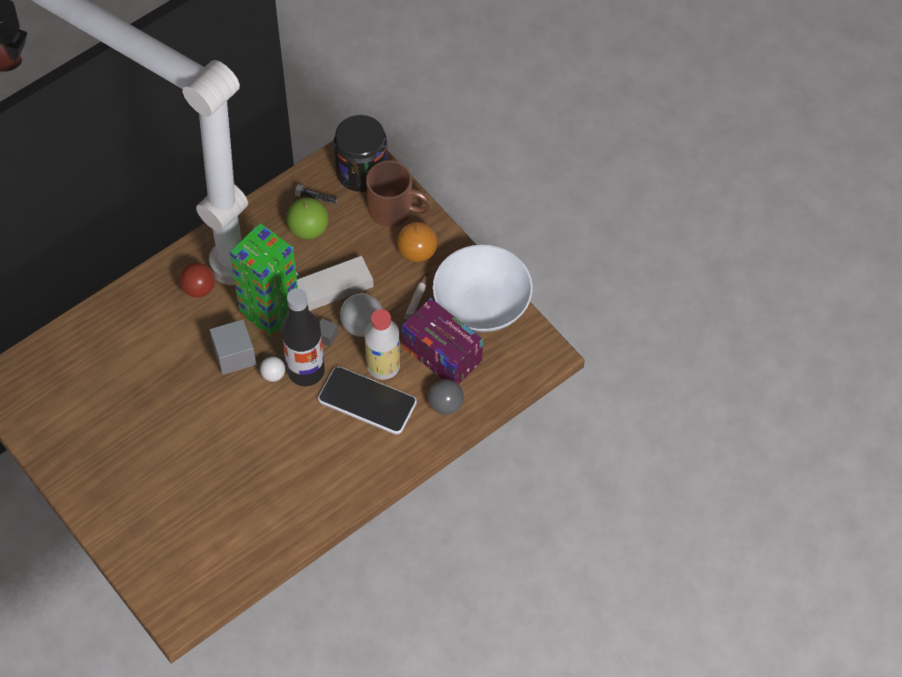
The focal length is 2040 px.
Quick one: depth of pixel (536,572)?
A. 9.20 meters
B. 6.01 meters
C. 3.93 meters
C
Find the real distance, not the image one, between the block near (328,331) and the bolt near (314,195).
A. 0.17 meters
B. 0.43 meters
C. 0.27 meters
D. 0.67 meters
C
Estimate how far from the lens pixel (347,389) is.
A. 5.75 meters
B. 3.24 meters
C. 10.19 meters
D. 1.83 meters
B
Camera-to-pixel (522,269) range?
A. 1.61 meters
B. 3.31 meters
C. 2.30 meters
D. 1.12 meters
B
